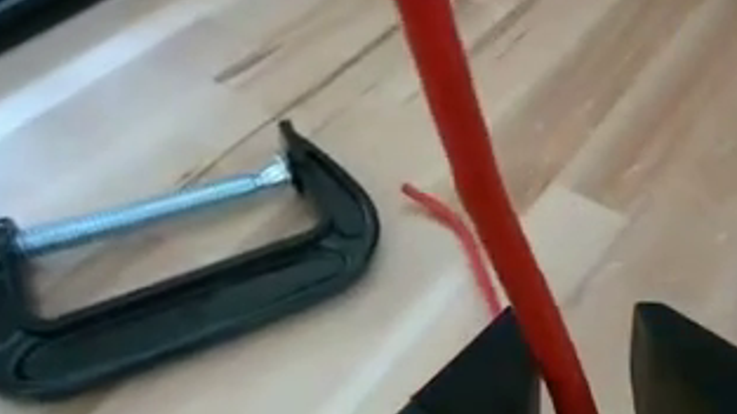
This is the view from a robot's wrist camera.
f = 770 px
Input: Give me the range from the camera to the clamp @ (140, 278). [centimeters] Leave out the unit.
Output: 31.9
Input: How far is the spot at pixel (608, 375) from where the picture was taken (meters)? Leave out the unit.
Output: 0.276
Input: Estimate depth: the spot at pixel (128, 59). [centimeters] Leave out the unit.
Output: 41.7
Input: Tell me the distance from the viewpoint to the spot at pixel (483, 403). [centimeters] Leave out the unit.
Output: 7.2
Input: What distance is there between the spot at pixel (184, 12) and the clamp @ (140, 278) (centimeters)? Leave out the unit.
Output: 18.5
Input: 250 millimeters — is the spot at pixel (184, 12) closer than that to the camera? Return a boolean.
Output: False
